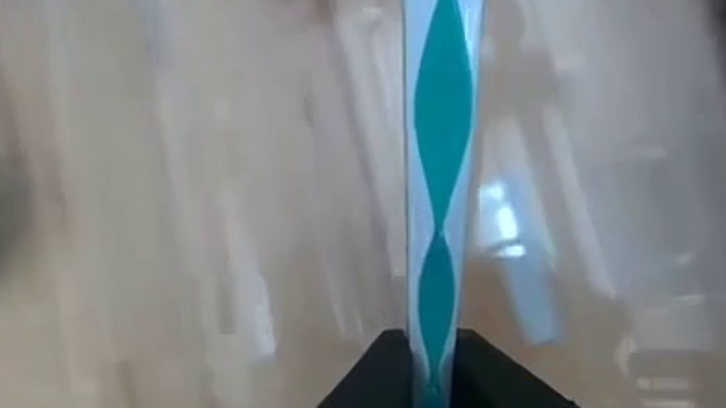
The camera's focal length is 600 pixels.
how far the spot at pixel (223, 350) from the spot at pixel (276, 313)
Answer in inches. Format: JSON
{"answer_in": 0.7}
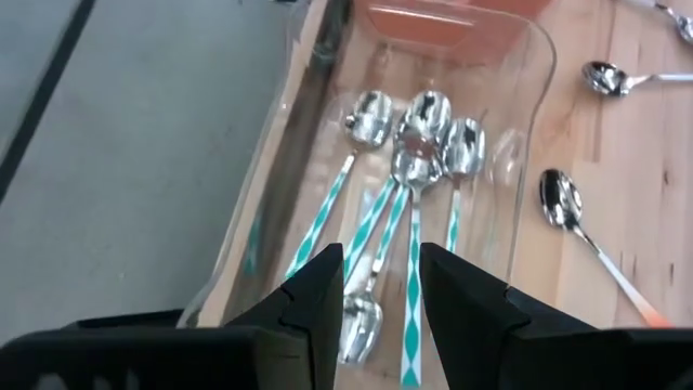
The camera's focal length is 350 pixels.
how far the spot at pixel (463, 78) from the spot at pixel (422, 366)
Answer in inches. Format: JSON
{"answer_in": 9.8}
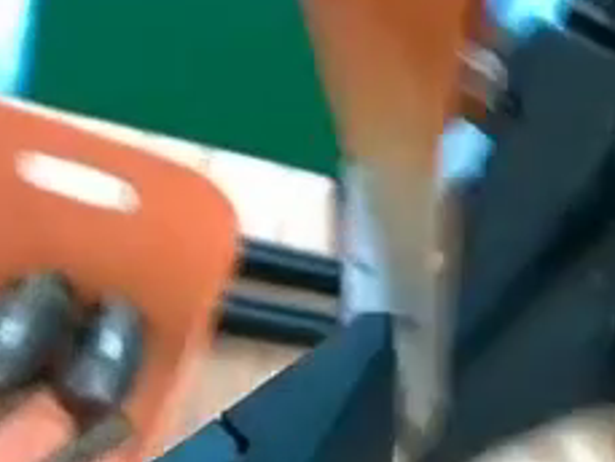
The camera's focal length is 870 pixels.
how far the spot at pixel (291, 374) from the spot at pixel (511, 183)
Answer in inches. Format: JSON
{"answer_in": 2.8}
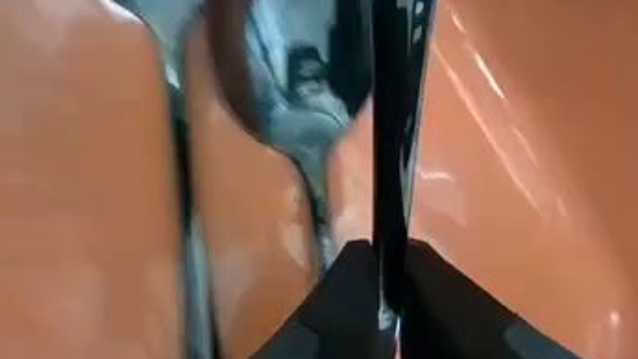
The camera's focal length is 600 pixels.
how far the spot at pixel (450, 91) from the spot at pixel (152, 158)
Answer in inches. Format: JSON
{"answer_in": 3.1}
